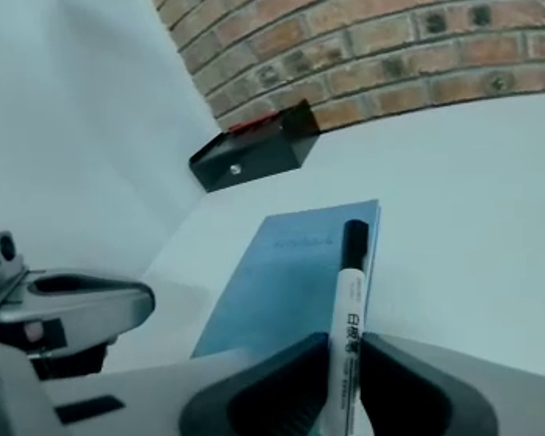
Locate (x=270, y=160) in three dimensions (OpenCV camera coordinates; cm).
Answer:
(-0.5, -9.8, 40.7)

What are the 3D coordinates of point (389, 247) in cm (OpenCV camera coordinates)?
(9.7, 2.5, 17.9)

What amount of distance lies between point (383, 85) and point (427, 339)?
417 millimetres

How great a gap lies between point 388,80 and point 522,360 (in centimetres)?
44.1

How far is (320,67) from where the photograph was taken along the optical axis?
0.393m

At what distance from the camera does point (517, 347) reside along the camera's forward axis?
0.241 ft

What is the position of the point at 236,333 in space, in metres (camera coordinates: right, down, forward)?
(-0.034, 0.096, 0.195)

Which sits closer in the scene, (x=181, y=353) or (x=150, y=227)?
(x=181, y=353)

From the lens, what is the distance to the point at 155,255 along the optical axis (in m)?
0.440

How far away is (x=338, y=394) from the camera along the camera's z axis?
9.4 centimetres

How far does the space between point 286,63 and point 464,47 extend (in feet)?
1.058

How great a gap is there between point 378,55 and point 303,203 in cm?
29.6

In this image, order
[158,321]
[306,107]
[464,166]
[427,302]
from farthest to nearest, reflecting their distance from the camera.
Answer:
[306,107]
[158,321]
[464,166]
[427,302]

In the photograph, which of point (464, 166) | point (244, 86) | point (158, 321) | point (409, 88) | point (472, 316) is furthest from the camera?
point (244, 86)

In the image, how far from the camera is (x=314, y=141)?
1.469 feet

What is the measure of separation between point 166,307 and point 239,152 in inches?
10.55

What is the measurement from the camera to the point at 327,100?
43.0 centimetres

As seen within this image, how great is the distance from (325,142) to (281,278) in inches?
12.04

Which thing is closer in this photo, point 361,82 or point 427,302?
point 427,302

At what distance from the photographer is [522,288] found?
0.090m

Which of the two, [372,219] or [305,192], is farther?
[305,192]

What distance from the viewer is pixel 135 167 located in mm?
440

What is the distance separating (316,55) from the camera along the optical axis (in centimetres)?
38.1
